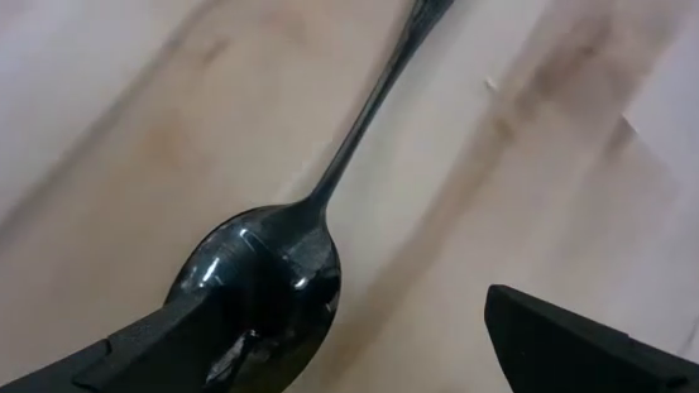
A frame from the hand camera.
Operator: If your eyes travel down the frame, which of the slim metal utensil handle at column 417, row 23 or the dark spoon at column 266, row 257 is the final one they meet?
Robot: the dark spoon
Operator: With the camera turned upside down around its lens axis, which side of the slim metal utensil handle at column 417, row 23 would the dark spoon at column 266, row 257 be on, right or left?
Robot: right
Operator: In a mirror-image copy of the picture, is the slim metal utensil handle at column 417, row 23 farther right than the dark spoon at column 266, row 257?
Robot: no
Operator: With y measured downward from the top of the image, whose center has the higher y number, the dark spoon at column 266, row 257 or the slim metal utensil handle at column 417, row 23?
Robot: the dark spoon
